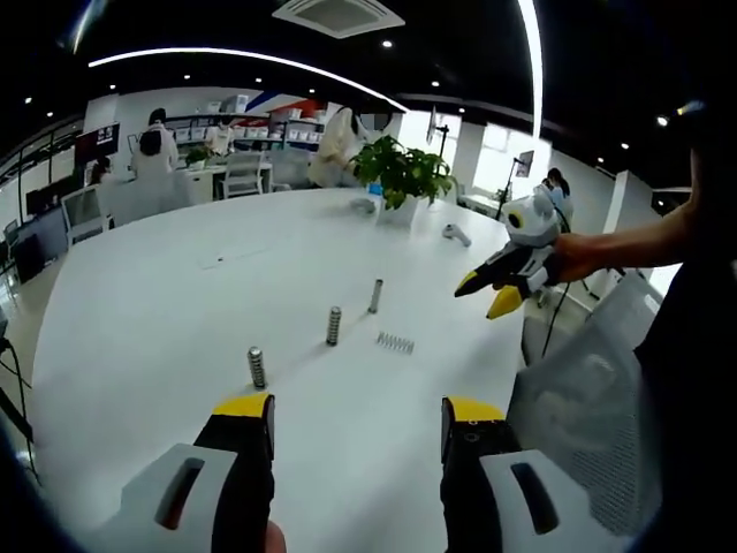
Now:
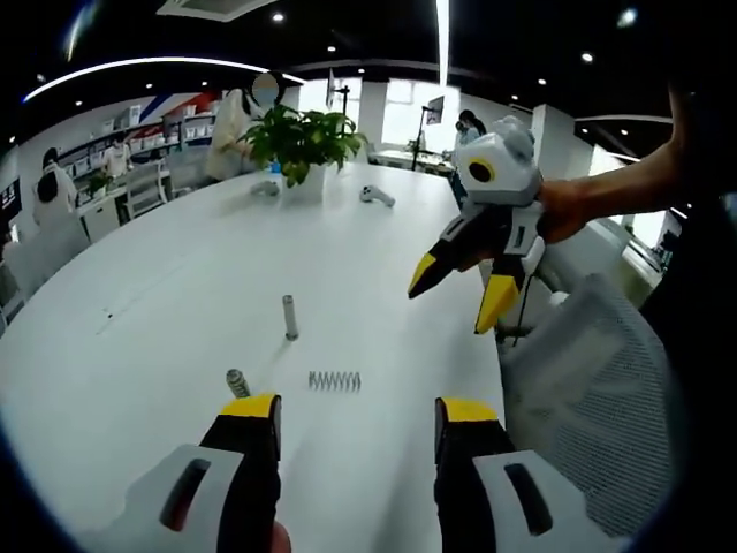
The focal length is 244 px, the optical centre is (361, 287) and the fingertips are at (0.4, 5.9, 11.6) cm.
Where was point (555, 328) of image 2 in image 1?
[563, 351]
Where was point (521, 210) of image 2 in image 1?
[537, 250]
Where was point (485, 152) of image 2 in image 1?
[518, 207]
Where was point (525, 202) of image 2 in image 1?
[541, 244]
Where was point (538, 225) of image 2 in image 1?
[545, 261]
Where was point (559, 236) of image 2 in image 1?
[570, 276]
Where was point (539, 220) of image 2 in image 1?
[547, 258]
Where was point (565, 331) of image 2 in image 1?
[572, 355]
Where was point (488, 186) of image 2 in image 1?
[518, 231]
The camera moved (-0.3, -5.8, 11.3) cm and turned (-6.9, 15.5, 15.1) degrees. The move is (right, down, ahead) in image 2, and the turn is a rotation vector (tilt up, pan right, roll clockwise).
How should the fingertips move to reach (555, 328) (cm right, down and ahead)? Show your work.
In image 1: (563, 351)
Lens distortion: too large to triangulate
Depth ≈ 20.9 cm
Right of the camera ≈ 22.0 cm
Down from the camera ≈ 4.7 cm
From the fingertips = (right, down, depth) − fingertips = (22.0, 4.7, 20.9) − (0.4, 5.9, 11.6) = (21.6, -1.2, 9.3) cm
Between the fingers? no
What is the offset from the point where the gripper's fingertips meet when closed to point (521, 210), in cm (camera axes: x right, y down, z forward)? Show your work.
In image 1: (537, 250)
Lens distortion: too large to triangulate
Depth ≈ 18.3 cm
Right of the camera ≈ 14.8 cm
Down from the camera ≈ -7.2 cm
From the fingertips = (right, down, depth) − fingertips = (14.8, -7.2, 18.3) − (0.4, 5.9, 11.6) = (14.4, -13.1, 6.7) cm
Between the fingers? no
